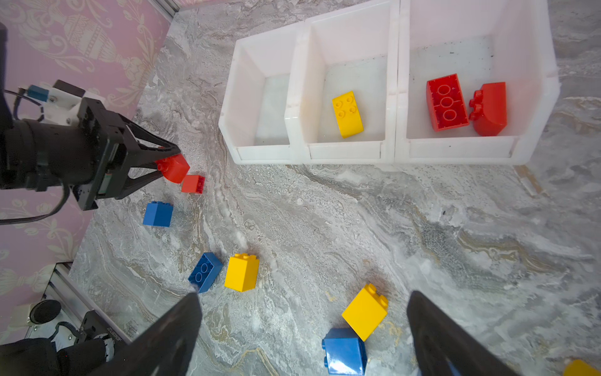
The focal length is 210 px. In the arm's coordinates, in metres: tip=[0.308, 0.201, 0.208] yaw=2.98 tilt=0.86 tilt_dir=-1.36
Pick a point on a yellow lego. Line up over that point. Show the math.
Yellow lego: pixel (366, 311)
Spot straight below the gripper: (359, 273)
Gap right in the picture ≈ 0.009 m
Gap up in the picture ≈ -0.034 m
Picture right, in the arm's axes = (cos(yaw), sin(yaw)) = (cos(2.98), sin(2.98)) = (-0.987, 0.161)
Picture up, in the arm's axes = (-sin(yaw), cos(yaw)) = (-0.161, -0.987)
Move = gap right · picture right + gap up · picture up = 0.009 · (-0.987, 0.161) + (-0.034) · (-0.161, -0.987) = (-0.003, 0.035) m
Goal = tip + move = (0.308, 0.201) + (-0.003, 0.035) = (0.305, 0.236) m
Length of the move = √((-0.003)² + 0.035²) = 0.035 m
Lined up to begin with (within 0.02 m)? 0.035 ≥ 0.02, so no
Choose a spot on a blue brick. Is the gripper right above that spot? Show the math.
Blue brick: pixel (159, 210)
Spot straight below the gripper: (359, 273)
Gap right in the picture ≈ -0.356 m
Gap up in the picture ≈ 0.097 m
Picture right, in the arm's axes = (cos(yaw), sin(yaw)) = (cos(2.98), sin(2.98)) = (-0.987, 0.161)
Picture up, in the arm's axes = (-sin(yaw), cos(yaw)) = (-0.161, -0.987)
Move = gap right · picture right + gap up · picture up = -0.356 · (-0.987, 0.161) + 0.097 · (-0.161, -0.987) = (0.336, -0.153) m
Goal = tip + move = (0.308, 0.201) + (0.336, -0.153) = (0.644, 0.048) m
Length of the move = √(0.336² + (-0.153)²) = 0.369 m
Lined up (within 0.02 m)? 0.369 ≥ 0.02, so no
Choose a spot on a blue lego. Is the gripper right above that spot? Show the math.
Blue lego: pixel (203, 276)
Spot straight below the gripper: (359, 273)
Gap right in the picture ≈ -0.239 m
Gap up in the picture ≈ -0.009 m
Picture right, in the arm's axes = (cos(yaw), sin(yaw)) = (cos(2.98), sin(2.98)) = (-0.987, 0.161)
Picture up, in the arm's axes = (-sin(yaw), cos(yaw)) = (-0.161, -0.987)
Move = gap right · picture right + gap up · picture up = -0.239 · (-0.987, 0.161) + (-0.009) · (-0.161, -0.987) = (0.237, -0.030) m
Goal = tip + move = (0.308, 0.201) + (0.237, -0.030) = (0.545, 0.171) m
Length of the move = √(0.237² + (-0.030)²) = 0.239 m
Lined up (within 0.02 m)? 0.239 ≥ 0.02, so no
